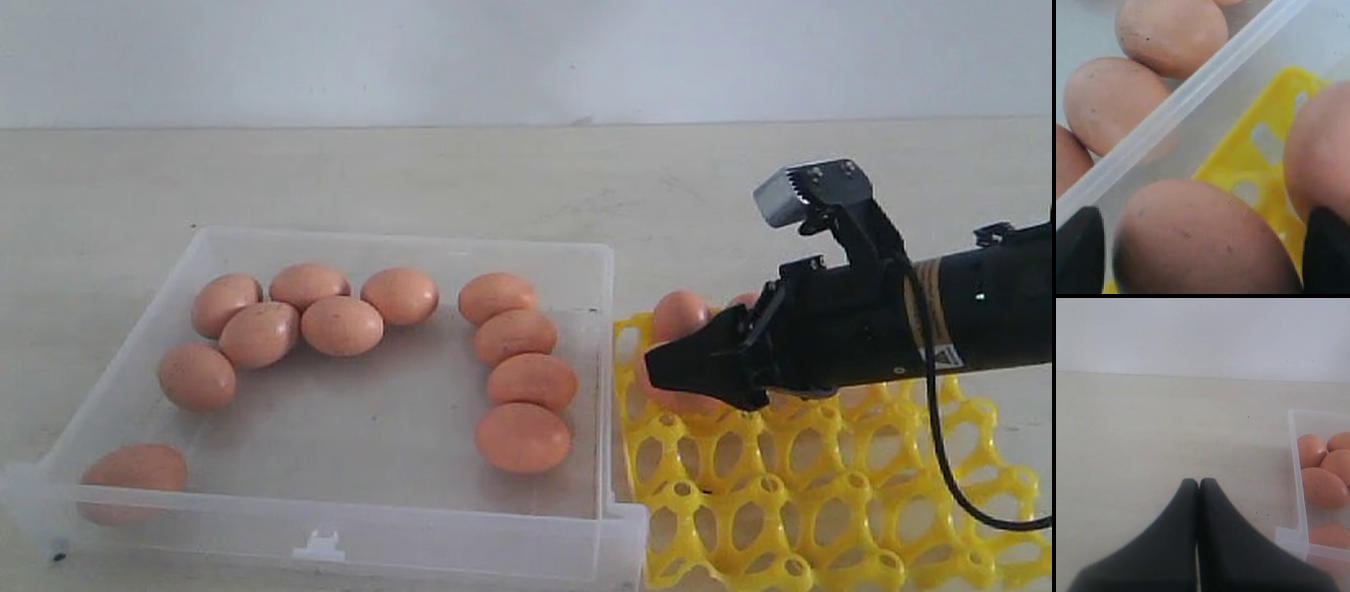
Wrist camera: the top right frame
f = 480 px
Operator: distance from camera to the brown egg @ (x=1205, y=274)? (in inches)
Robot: 3.9 in
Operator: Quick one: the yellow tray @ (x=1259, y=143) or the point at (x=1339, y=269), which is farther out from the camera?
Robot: The yellow tray @ (x=1259, y=143)
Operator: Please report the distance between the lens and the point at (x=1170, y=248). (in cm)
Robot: 10.2 cm
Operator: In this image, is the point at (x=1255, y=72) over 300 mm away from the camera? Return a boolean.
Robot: False
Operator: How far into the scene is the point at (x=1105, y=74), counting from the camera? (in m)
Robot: 0.198 m
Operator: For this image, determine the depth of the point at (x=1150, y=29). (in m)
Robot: 0.206 m
